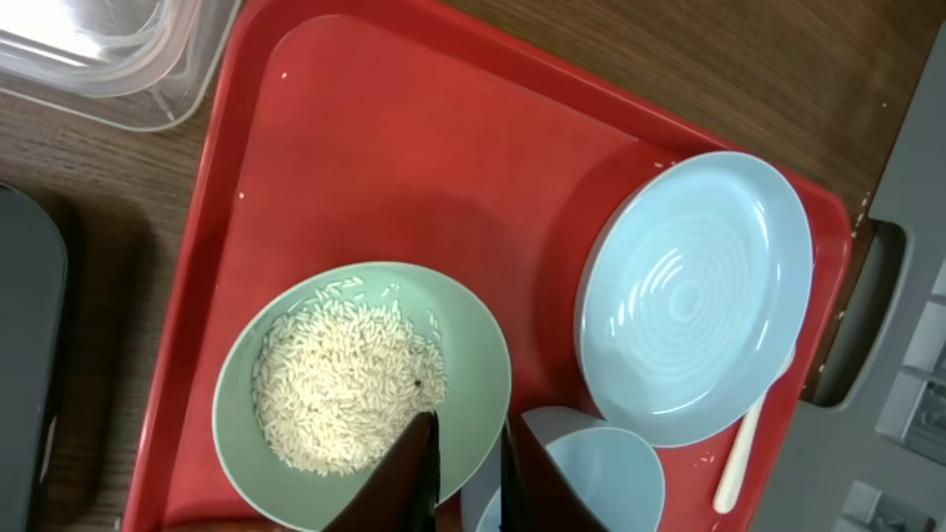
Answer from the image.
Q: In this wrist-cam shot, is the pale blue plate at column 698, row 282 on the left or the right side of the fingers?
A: Right
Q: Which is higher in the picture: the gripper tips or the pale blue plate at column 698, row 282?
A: The pale blue plate at column 698, row 282
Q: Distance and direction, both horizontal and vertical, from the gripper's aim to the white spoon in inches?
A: 7.7 inches right, 8.7 inches down
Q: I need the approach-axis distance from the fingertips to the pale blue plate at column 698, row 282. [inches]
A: About 8.0 inches
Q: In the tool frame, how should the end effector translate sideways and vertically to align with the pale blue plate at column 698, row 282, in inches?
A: 5.7 inches right, 2.9 inches down
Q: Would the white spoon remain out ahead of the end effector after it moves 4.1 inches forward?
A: Yep
